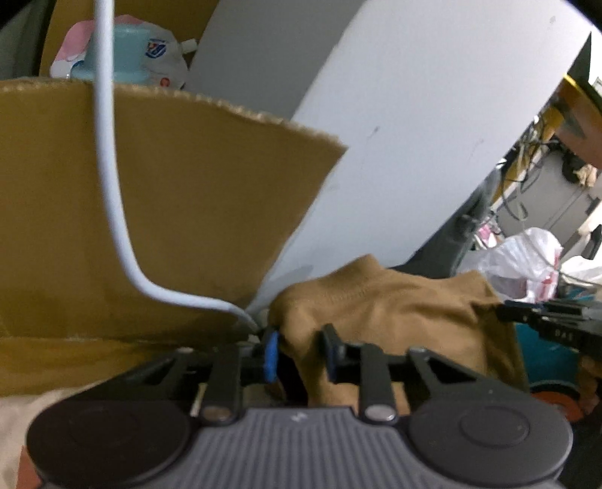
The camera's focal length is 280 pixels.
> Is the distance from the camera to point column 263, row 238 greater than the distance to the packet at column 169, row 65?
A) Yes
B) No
B)
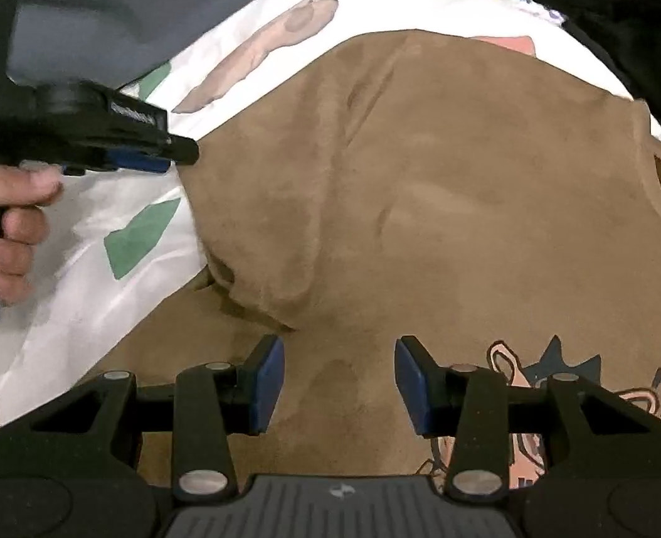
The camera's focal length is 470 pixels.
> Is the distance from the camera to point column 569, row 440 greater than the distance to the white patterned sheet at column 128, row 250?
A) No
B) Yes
A)
